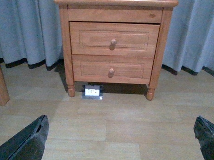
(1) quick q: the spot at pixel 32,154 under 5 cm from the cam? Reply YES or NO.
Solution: NO
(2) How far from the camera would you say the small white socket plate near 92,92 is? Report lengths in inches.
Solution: 38.7 in
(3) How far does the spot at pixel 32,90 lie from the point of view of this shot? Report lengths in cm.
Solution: 105.3 cm
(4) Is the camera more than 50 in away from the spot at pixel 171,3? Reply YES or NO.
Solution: NO
